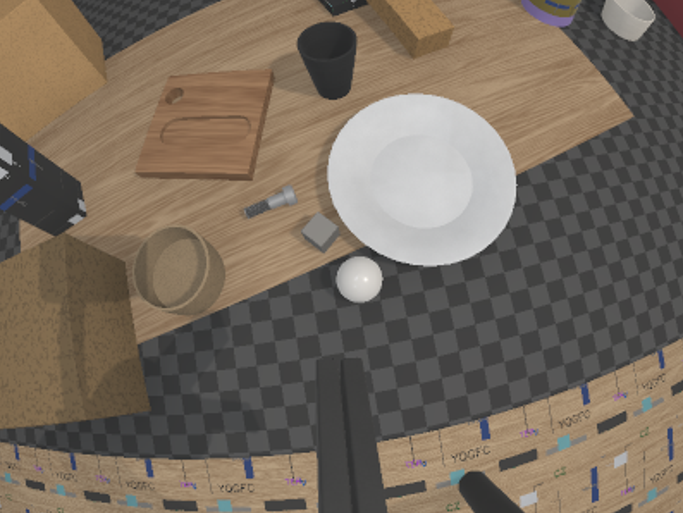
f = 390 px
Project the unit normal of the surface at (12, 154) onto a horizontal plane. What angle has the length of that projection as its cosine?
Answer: About 0°
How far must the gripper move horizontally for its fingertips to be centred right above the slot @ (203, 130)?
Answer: About 0.232 meters
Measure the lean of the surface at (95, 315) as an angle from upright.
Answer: About 0°
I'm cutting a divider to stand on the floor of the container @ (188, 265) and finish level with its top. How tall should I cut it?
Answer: About 0.027 meters
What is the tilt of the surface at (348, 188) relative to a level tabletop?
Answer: About 25°
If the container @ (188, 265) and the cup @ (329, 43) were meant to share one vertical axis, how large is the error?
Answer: About 0.208 meters
